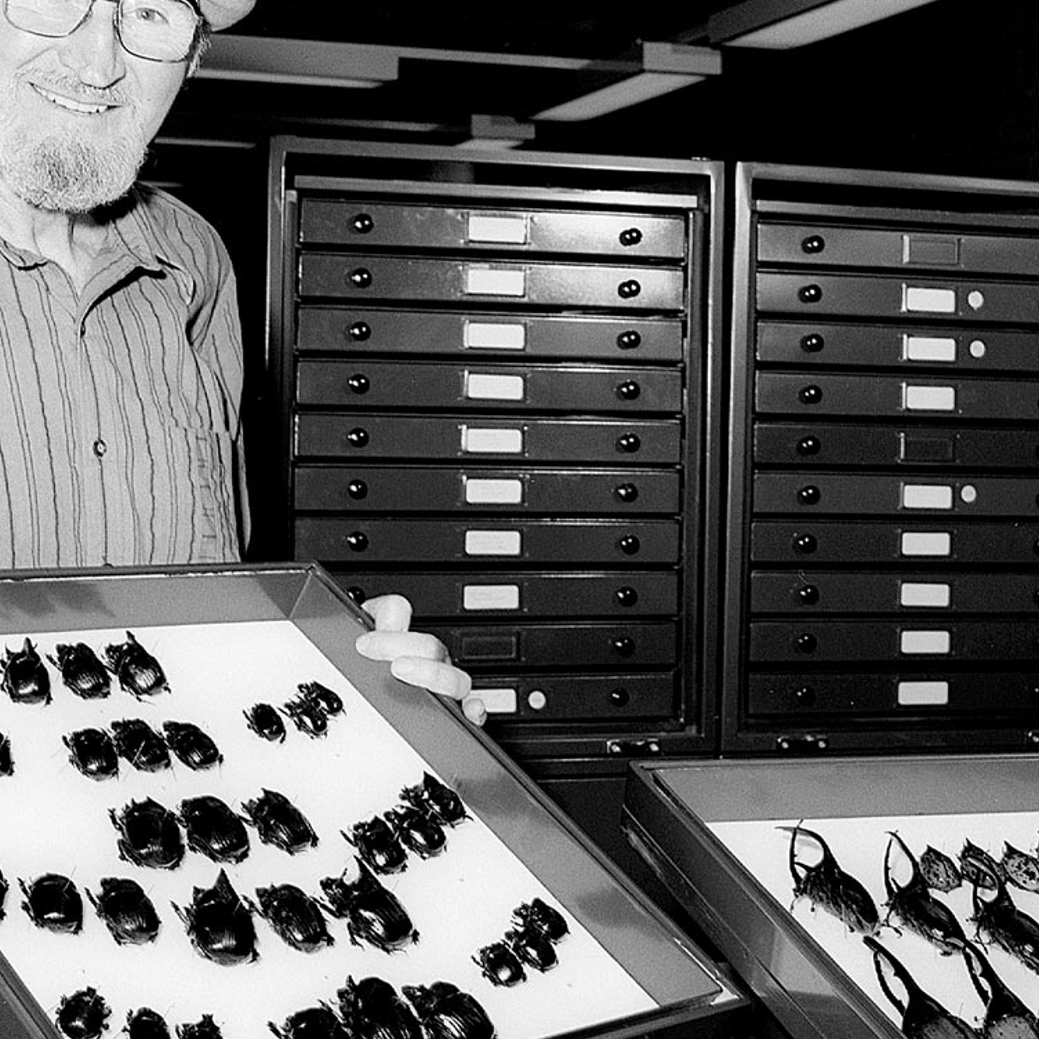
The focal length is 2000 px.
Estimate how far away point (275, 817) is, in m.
1.301
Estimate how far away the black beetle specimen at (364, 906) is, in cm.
125.3
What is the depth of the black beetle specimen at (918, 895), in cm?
144.0
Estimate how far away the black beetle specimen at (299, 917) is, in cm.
122.5
